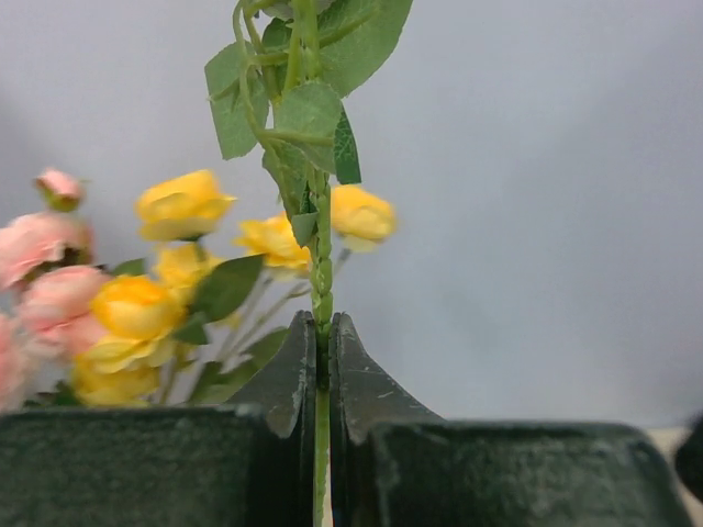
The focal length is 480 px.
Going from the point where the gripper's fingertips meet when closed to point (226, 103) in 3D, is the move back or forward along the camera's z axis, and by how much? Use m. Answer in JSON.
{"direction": "back", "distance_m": 0.026}

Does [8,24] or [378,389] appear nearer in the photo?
[378,389]

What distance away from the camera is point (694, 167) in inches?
19.23

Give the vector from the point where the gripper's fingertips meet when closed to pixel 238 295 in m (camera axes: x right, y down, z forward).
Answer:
(-0.061, 0.000, 0.137)

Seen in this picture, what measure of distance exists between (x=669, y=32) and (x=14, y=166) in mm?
618

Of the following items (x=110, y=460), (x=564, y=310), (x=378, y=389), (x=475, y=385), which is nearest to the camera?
(x=110, y=460)

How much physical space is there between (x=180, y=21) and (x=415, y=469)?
0.456 metres

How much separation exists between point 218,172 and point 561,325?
0.429 m

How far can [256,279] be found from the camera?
288 mm

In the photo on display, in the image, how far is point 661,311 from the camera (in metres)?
0.573

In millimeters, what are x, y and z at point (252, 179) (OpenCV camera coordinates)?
(-100, -84, 469)

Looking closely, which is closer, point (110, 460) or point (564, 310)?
point (110, 460)

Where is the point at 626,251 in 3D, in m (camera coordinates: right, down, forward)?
(0.299, -0.013, 0.531)

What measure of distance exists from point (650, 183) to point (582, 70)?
0.471ft

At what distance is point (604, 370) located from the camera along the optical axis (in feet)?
2.009

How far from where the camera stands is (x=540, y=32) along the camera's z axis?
0.421m

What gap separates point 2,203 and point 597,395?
0.735 metres

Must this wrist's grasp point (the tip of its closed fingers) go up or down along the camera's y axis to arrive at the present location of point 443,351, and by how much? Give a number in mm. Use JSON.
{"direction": "down", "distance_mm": 88}

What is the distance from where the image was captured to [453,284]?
538 mm

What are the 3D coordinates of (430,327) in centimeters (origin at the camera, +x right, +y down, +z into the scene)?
(9.1, 7.6, 56.5)

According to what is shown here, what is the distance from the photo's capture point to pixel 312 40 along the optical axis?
10.3 centimetres

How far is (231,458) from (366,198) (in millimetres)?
311

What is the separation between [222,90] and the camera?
12.2 centimetres

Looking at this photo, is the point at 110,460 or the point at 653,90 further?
the point at 653,90

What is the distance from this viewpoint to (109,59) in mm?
407

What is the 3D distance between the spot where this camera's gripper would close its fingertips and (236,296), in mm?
150

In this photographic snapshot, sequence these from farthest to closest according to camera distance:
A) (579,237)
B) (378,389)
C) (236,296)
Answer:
1. (579,237)
2. (236,296)
3. (378,389)
